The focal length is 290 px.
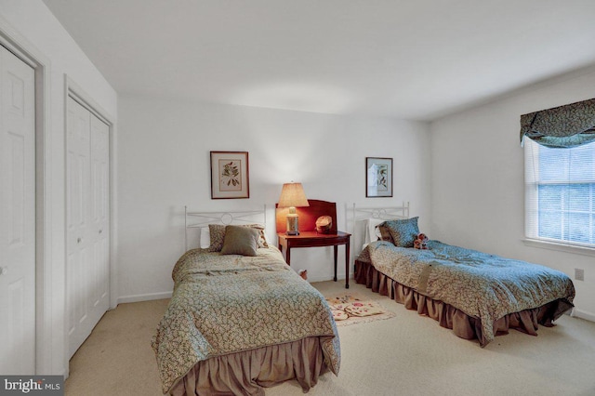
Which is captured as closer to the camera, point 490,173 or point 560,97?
point 560,97

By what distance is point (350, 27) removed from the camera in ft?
6.95

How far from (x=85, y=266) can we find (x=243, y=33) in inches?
96.4

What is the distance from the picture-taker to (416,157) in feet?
16.1

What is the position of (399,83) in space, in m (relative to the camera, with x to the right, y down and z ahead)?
(1.14, -1.29, 3.21)

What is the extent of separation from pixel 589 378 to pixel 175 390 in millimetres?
2843

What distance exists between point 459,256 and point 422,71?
7.08ft

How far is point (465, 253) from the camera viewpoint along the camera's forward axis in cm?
354

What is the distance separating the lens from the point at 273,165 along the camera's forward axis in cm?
409

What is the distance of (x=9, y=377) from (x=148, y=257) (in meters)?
2.08

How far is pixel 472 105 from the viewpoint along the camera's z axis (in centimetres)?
402

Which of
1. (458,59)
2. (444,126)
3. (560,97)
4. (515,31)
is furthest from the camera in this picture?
(444,126)

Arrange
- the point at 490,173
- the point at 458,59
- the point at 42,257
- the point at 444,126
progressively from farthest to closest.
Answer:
the point at 444,126
the point at 490,173
the point at 458,59
the point at 42,257

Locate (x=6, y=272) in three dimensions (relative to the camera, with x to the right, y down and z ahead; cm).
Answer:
(-154, 40, 151)

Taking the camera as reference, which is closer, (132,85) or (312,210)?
(132,85)

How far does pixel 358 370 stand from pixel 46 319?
7.07ft

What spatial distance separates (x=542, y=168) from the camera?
3395mm

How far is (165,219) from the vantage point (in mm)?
3645

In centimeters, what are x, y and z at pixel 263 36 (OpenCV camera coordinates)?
(-27, -126, 223)

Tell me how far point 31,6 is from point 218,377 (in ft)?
8.38

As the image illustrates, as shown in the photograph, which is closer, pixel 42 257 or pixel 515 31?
pixel 42 257

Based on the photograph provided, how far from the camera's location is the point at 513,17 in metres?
2.00

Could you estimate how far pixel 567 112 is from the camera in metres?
3.01
